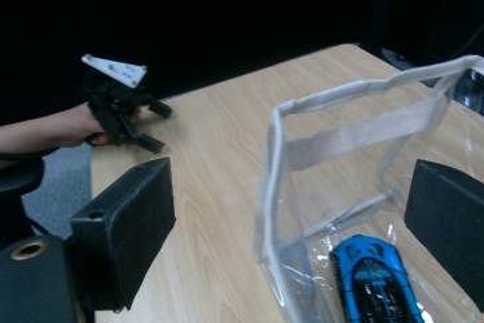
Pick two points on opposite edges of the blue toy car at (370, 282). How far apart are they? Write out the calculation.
Actual size ≈ 6.6 cm
Endpoints: (339, 290), (406, 274)
Apparent size = √((406 − 339)² + (290 − 274)²) = 69 px
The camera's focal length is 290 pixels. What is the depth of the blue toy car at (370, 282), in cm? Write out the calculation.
Distance from the camera = focal length × actual size / apparent size = 290 × 6.6 / 69 = 27.7 cm
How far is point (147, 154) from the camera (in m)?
0.479
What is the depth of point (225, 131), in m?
0.504
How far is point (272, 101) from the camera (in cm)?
55.4
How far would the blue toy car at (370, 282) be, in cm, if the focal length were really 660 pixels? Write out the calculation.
Distance from the camera = focal length × actual size / apparent size = 660 × 6.6 / 69 = 63.1 cm
